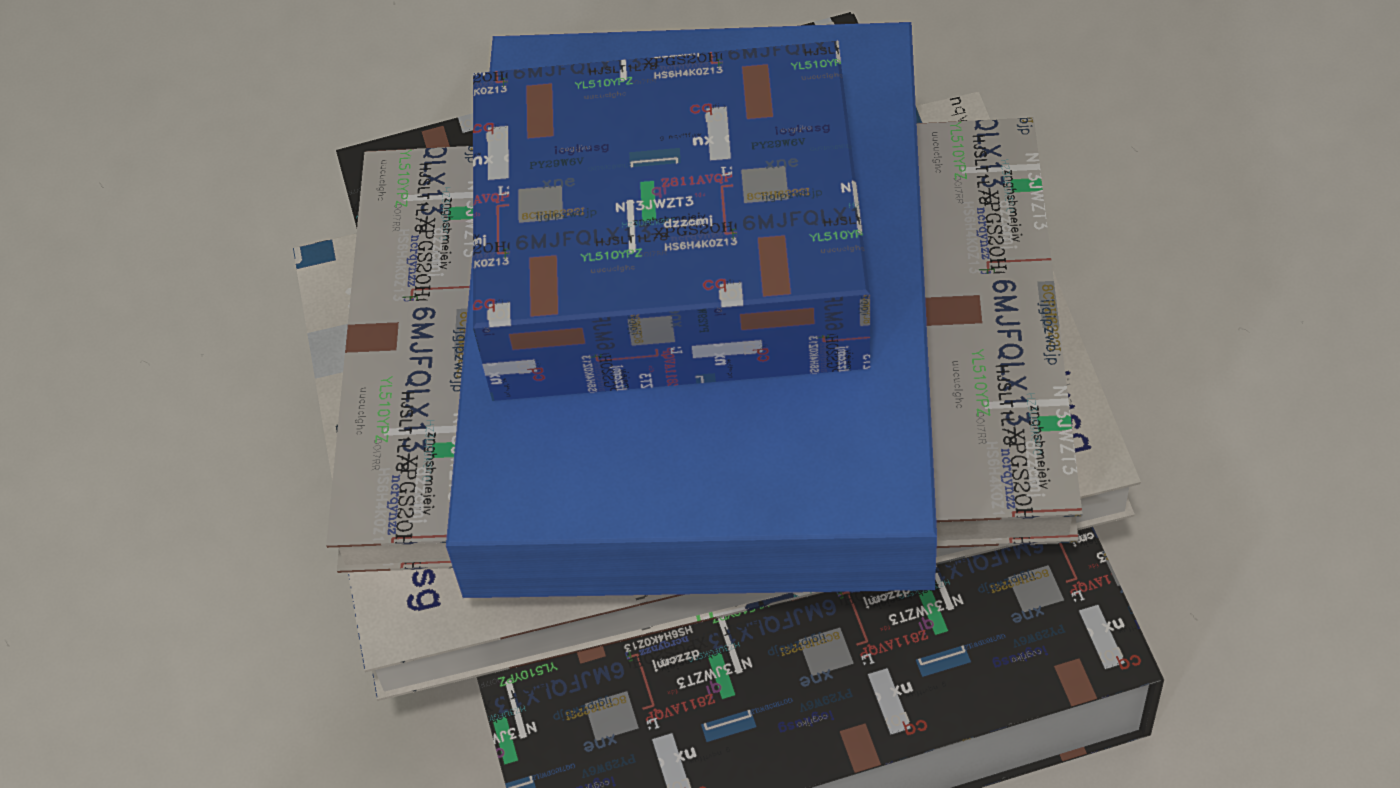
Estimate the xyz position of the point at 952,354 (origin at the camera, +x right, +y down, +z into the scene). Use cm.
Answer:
(6.1, -1.0, 53.7)

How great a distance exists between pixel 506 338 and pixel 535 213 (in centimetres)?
3.1

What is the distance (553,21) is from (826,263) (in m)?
0.24

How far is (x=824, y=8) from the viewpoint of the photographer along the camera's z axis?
686mm

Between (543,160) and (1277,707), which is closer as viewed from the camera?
(543,160)

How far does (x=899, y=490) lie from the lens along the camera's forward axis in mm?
486

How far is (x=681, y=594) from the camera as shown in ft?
1.71

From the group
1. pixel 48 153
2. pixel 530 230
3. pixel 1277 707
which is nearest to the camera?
pixel 530 230

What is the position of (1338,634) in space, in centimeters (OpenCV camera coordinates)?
(16.1, 6.1, 55.6)

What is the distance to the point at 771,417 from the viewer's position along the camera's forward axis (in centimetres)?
49.9

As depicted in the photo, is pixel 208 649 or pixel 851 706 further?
pixel 208 649

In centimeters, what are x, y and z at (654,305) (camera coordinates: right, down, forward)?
(-1.0, -1.9, 48.1)

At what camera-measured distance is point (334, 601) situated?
580mm

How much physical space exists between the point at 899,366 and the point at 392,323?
13.2 cm

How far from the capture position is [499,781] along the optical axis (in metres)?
0.55

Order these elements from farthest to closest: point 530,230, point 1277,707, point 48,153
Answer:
point 48,153 > point 1277,707 > point 530,230

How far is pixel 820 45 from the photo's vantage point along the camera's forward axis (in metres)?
0.52

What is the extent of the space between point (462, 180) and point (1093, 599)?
7.66 inches

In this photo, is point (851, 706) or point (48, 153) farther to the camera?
point (48, 153)

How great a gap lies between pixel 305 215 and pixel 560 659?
18.9 cm

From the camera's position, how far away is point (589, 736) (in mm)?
519

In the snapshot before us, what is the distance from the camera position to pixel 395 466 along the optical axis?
1.737ft

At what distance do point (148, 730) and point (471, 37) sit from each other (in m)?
0.24
